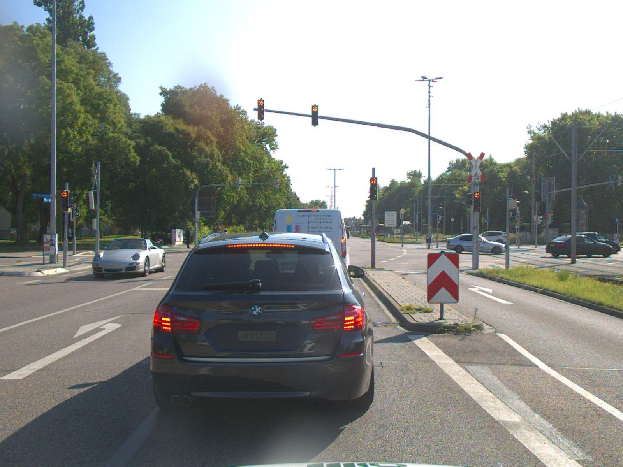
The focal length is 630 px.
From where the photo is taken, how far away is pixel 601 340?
897cm

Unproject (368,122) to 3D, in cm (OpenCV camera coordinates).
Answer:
(246, -452, 2684)

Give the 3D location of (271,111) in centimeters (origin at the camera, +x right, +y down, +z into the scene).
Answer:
(-171, -498, 2691)

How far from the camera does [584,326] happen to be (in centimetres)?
1026

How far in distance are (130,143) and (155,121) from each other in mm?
6225

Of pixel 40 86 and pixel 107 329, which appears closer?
pixel 107 329

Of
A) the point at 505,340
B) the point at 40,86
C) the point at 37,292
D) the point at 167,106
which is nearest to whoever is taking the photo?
the point at 505,340

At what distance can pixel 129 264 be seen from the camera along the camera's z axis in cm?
2130

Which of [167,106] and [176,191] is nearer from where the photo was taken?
[176,191]

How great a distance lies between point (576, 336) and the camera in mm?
9202

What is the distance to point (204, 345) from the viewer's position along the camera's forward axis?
4.55 meters

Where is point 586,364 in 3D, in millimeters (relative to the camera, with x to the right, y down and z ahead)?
(3307, 1495, 7494)

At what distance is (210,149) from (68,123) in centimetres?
1538

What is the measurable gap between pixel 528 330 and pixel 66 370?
6552 millimetres

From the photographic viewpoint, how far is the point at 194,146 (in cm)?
5892

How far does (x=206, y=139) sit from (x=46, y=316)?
5010 centimetres

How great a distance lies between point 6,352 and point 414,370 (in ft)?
17.1

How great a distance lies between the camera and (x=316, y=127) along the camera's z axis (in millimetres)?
26689

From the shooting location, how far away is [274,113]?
2690 centimetres

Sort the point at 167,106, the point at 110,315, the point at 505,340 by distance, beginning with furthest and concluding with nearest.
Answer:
the point at 167,106 → the point at 110,315 → the point at 505,340

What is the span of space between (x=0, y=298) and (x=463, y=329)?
37.7 feet

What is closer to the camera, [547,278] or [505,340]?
[505,340]

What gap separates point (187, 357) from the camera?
14.9ft
